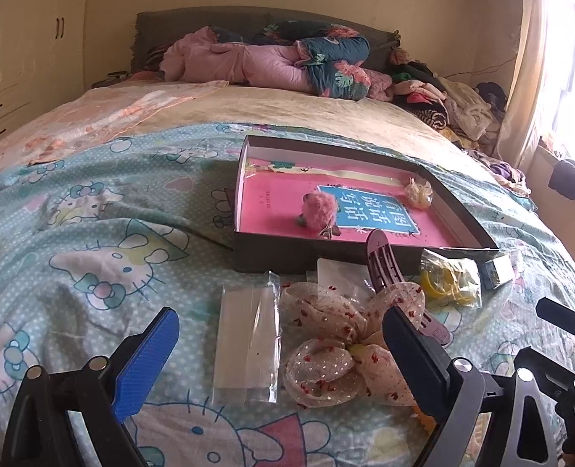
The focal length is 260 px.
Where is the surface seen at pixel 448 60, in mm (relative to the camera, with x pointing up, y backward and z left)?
(1661, -1693, -1550)

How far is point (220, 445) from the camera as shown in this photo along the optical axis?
0.105 metres

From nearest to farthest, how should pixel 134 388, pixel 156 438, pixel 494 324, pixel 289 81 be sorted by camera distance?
pixel 134 388, pixel 156 438, pixel 494 324, pixel 289 81

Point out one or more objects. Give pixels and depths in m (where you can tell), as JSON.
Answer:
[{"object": "spotted fabric bow", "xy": [343, 339], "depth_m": 0.153}, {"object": "clear flat packet", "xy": [248, 343]}, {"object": "fluffy pink hair clip", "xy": [320, 211], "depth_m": 0.242}, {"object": "shallow dark box", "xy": [465, 221], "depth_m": 0.299}]

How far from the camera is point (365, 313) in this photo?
0.160 meters

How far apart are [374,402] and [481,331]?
0.457 ft

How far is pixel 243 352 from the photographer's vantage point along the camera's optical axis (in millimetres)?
142

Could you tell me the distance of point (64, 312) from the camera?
5.20 inches

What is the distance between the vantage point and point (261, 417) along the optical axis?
12.1 cm

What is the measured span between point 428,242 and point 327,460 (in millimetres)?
257

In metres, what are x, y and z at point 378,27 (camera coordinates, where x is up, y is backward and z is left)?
(1.780, -1.607, -0.805)

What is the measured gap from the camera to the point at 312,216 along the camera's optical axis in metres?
0.246

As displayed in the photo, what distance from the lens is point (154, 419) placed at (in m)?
0.107

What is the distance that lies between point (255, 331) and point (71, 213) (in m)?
0.259

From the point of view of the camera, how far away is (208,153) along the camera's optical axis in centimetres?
37.1

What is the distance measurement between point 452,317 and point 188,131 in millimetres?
480

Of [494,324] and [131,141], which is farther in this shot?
[131,141]

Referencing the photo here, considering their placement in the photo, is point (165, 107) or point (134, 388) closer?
point (134, 388)
